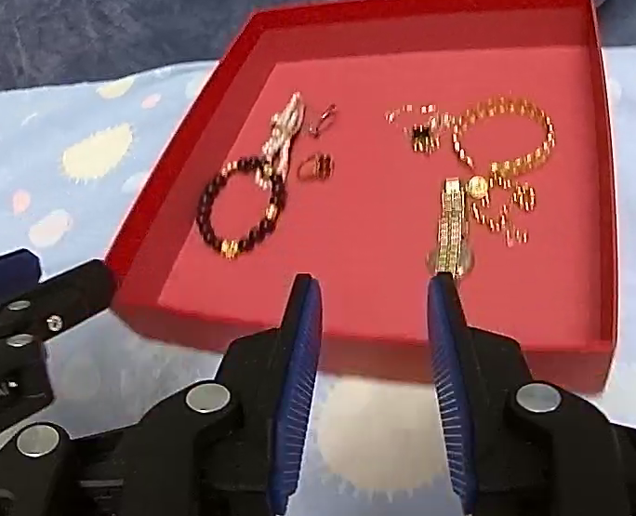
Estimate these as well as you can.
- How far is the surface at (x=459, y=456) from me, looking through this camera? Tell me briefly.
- Roughly 0.078 m from the viewpoint.
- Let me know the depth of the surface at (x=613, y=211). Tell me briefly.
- Close to 0.204 m.
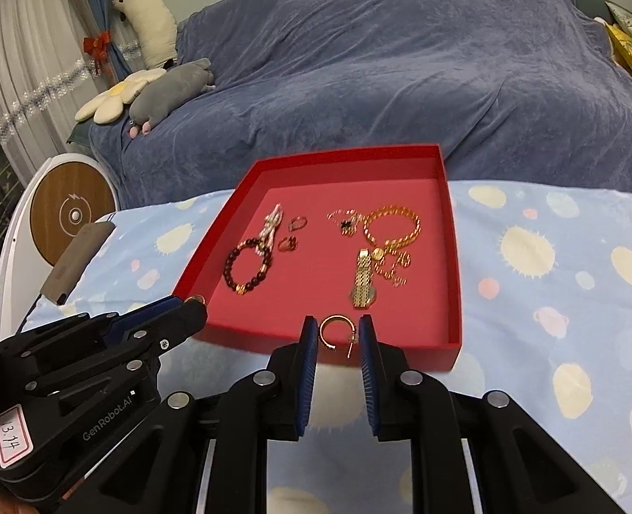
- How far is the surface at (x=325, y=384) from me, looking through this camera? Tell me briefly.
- Roughly 0.201 m from the viewpoint.
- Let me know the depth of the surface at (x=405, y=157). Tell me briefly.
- Close to 0.308 m.
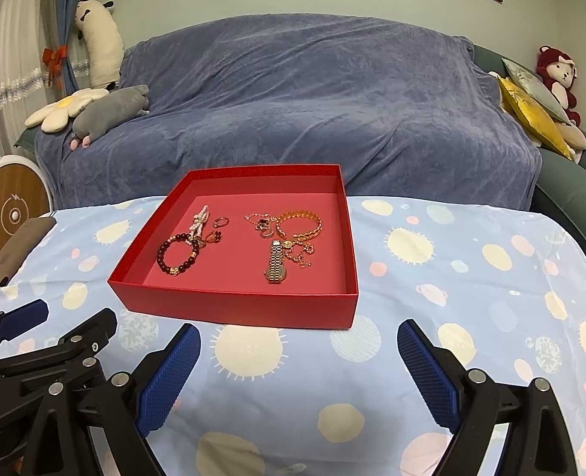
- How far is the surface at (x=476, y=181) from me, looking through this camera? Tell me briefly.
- Roughly 0.732 m from the viewpoint.
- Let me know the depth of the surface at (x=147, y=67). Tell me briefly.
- Close to 1.104 m.
